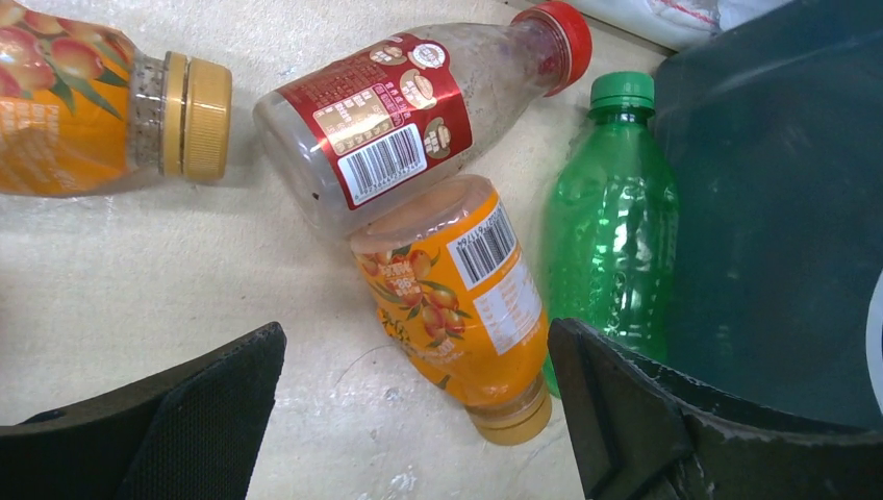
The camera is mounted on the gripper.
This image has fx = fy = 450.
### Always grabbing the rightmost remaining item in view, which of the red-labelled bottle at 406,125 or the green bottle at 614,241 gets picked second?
the red-labelled bottle

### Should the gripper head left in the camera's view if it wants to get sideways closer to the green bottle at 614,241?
no

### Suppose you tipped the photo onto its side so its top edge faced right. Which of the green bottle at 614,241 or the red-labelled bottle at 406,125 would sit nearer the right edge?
the red-labelled bottle

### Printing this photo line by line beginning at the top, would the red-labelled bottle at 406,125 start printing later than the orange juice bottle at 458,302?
no

